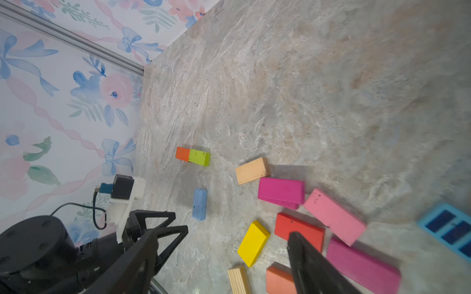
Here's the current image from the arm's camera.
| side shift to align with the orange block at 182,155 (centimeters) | left: 11.4 |
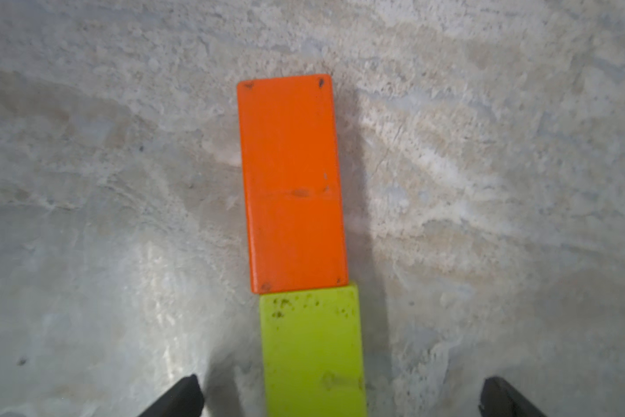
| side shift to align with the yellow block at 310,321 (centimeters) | left: 1.1 |
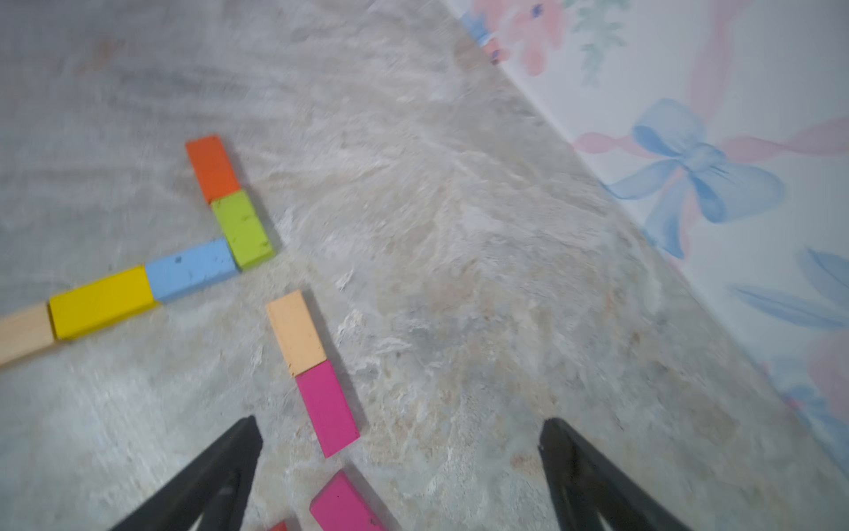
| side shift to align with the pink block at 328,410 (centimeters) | left: 6.1 |
